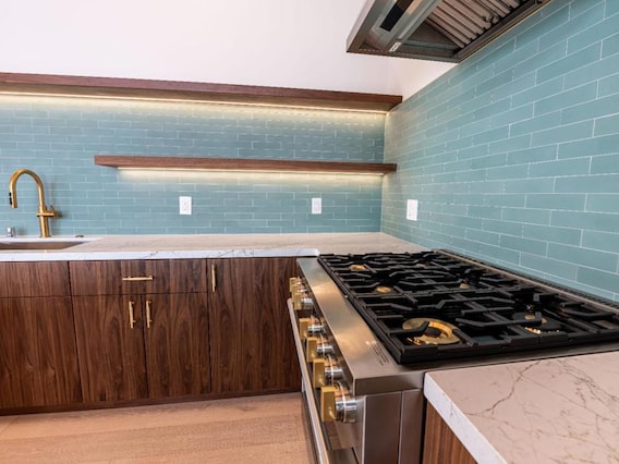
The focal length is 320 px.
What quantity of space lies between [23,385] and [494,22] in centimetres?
277

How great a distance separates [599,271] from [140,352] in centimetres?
205

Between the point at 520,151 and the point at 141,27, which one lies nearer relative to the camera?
the point at 520,151

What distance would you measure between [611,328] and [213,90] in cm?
205

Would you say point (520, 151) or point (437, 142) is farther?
point (437, 142)

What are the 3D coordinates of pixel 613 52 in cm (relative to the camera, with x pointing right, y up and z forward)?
(82, 48, 84)

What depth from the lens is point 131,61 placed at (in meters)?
2.03

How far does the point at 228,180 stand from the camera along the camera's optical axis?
2.25 metres

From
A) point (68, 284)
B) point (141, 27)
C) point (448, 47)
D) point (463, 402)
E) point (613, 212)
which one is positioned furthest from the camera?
point (141, 27)

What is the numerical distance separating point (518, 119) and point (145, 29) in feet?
7.12

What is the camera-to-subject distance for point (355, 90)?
224 centimetres

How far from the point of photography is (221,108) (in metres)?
2.20

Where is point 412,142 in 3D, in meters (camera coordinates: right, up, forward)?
(0.65, 0.56, 1.98)

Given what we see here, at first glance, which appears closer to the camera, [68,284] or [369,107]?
[68,284]

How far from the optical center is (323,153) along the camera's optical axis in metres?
2.33

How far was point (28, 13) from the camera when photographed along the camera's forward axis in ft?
6.33

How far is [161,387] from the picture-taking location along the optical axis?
5.97 ft

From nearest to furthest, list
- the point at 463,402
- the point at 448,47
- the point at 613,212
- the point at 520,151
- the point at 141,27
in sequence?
the point at 463,402 < the point at 613,212 < the point at 520,151 < the point at 448,47 < the point at 141,27

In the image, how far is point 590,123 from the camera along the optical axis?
90 centimetres

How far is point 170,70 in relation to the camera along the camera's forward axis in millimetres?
2068

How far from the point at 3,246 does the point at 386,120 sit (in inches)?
106

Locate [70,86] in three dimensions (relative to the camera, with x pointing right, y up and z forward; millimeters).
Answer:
(-1359, 828, 1831)

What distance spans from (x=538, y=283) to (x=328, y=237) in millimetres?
1349
